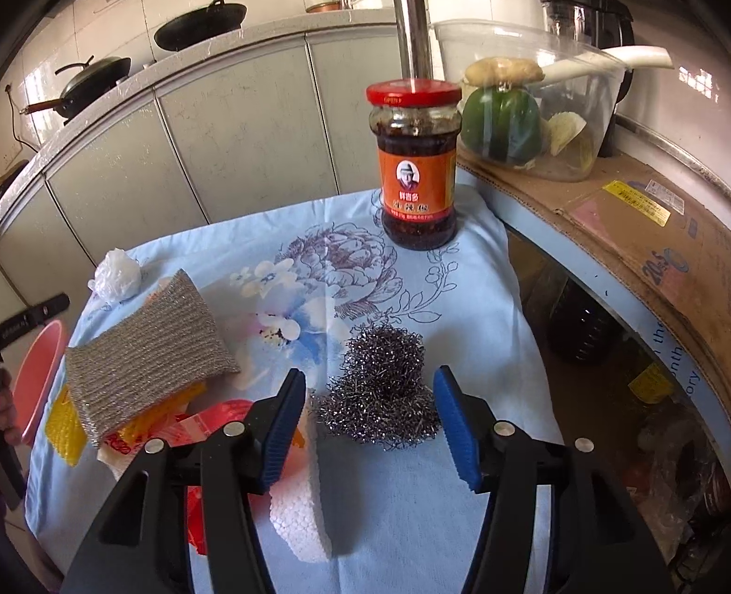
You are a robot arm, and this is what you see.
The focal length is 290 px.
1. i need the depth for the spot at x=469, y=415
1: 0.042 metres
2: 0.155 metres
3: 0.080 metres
3
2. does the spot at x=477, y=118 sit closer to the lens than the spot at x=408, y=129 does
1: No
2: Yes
1
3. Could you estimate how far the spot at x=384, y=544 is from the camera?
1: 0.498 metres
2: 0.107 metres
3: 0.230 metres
2
